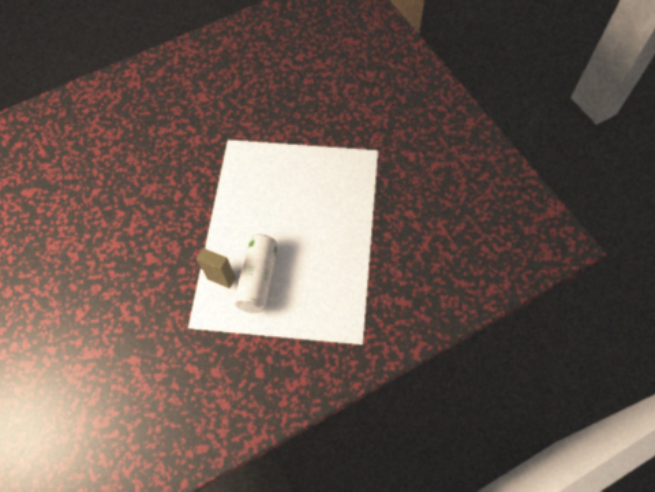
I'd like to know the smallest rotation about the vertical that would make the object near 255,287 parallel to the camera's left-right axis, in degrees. 81 deg
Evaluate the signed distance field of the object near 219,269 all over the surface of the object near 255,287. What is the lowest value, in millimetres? 14 millimetres
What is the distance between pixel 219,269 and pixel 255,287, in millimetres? 70 millimetres
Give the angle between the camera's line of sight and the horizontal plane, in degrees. 64 deg
